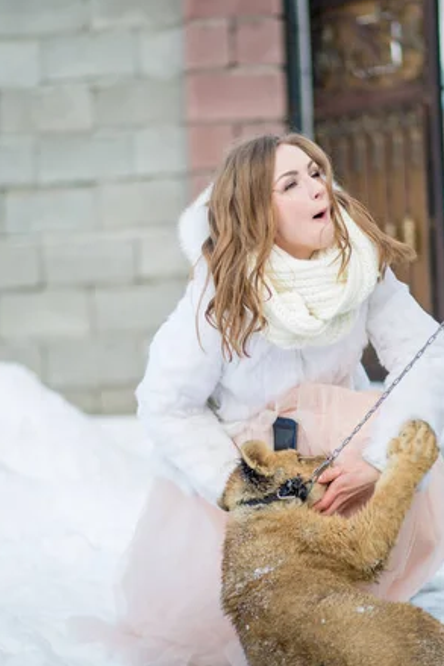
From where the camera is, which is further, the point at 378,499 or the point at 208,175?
the point at 208,175

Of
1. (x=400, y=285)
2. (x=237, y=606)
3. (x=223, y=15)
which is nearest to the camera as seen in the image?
(x=237, y=606)

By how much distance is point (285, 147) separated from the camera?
10.4ft

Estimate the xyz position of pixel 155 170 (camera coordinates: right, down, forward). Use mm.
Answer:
(-337, -820, 6790)

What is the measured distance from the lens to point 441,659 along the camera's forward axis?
2.50 m

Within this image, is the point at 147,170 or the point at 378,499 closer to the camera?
the point at 378,499

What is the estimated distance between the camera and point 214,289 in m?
3.11

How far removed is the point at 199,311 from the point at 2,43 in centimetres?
417

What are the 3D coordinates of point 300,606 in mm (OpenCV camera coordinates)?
(153, 529, 2620)

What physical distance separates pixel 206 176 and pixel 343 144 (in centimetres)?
101

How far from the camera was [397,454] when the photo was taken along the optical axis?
2.89m

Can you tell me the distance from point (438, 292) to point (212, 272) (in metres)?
4.12

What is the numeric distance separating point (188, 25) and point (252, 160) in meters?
3.69

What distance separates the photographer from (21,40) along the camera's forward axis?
22.5 feet

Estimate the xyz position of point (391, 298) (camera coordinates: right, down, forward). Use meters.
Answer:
(0.41, -0.08, 3.22)

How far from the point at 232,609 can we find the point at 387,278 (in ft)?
2.95

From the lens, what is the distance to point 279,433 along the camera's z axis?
10.2ft

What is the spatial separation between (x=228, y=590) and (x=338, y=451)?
38 centimetres

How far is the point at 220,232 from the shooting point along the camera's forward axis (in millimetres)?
3116

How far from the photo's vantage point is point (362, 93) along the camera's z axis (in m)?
7.21

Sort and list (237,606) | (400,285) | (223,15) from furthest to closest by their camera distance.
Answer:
(223,15), (400,285), (237,606)

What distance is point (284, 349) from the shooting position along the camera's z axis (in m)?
3.16

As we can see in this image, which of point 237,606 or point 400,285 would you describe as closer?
point 237,606
